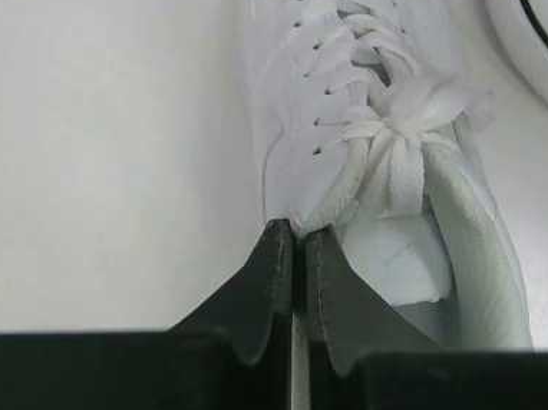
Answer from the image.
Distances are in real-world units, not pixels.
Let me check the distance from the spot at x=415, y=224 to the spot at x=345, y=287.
65 mm
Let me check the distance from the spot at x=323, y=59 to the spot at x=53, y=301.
163 mm
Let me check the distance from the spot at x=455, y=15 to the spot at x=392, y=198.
168 mm
